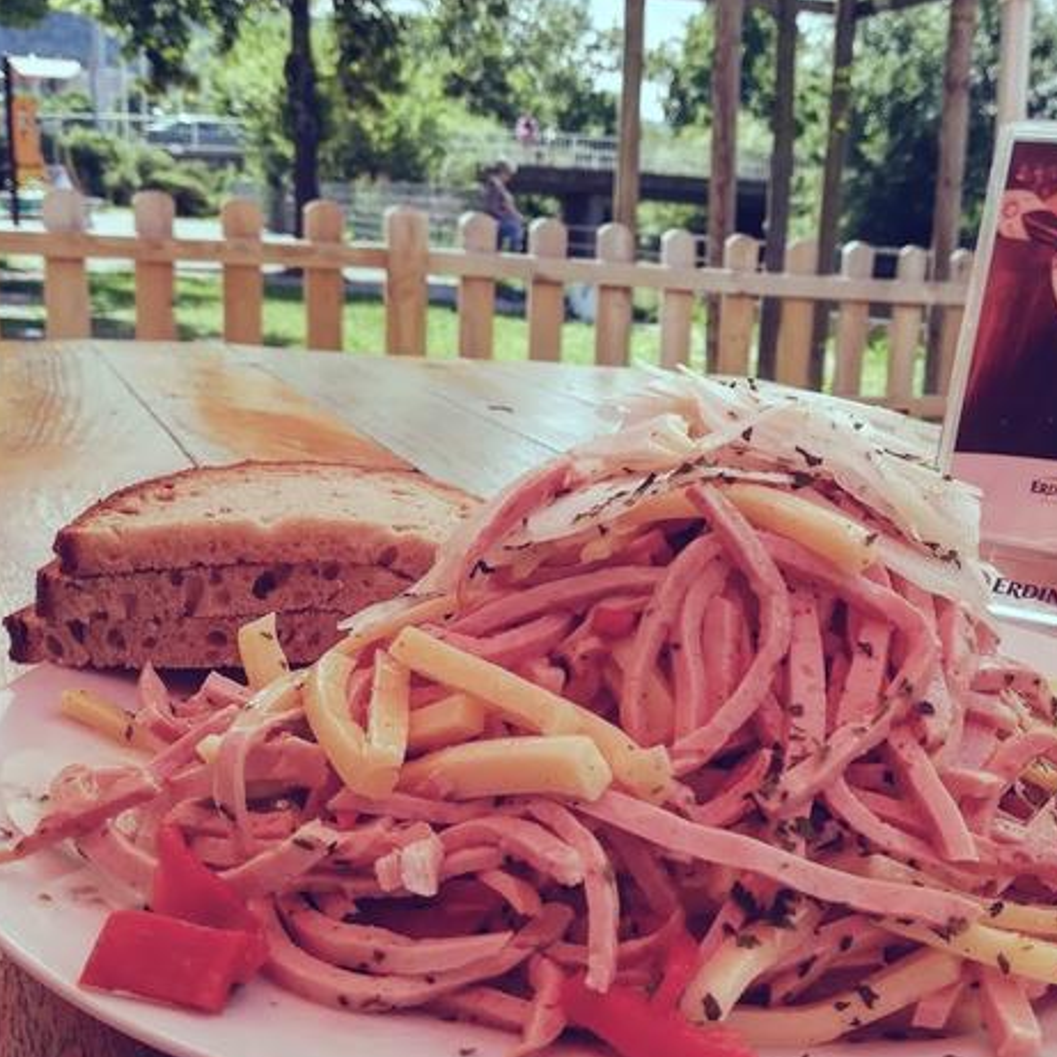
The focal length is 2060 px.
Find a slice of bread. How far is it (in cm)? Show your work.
Pixel: (267, 519)
Endpoints: (56, 537), (468, 505)
Size in the image = sqrt((468 - 56)^2 + (537 - 505)^2) = 413 px
Real size: about 11.4 cm
Distance from the camera = focal length * real size / size in the image = 2060 * 11.4 / 413 = 56.9 cm
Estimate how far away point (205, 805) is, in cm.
40.5
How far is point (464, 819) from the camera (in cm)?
39.6
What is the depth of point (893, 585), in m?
0.437
